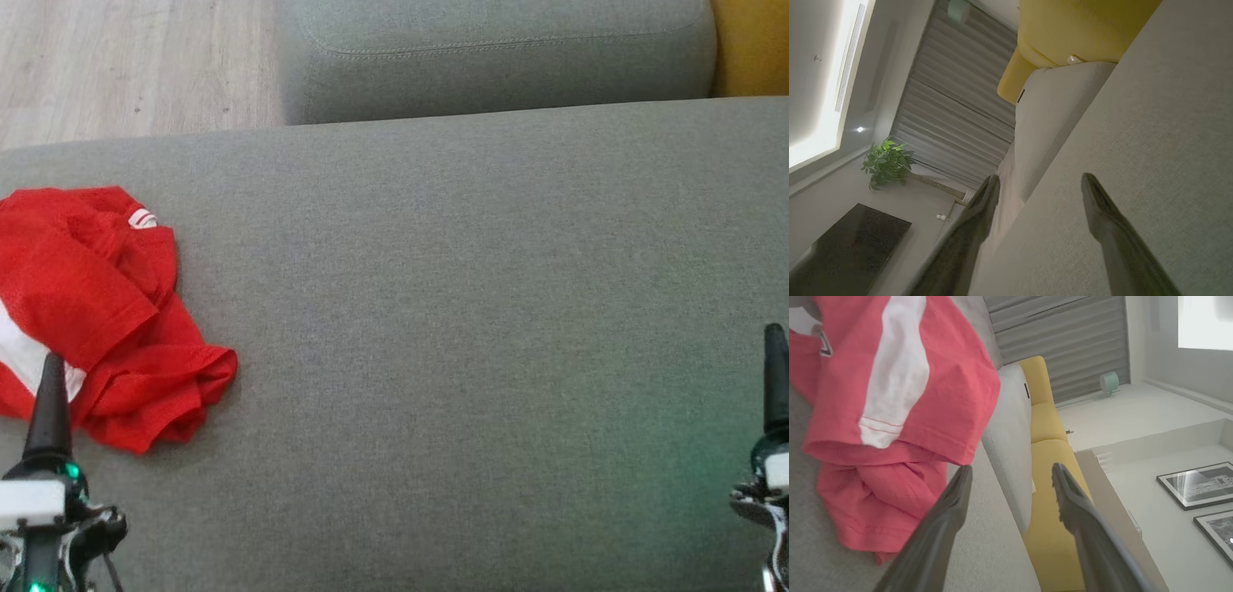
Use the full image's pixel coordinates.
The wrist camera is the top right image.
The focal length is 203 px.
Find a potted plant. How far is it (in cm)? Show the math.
Position in the image: (887, 162)
Edge pixels: (875, 189), (897, 144)
Apparent size = √((897 - 875)² + (189 - 144)²) = 50 px
True size ≈ 77.1 cm
Distance from the camera = focal length · true size / apparent size = 203 · 77.1 / 50 = 313.0 cm
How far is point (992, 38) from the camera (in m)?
3.23
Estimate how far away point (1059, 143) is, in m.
0.65
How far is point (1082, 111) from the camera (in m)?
0.62
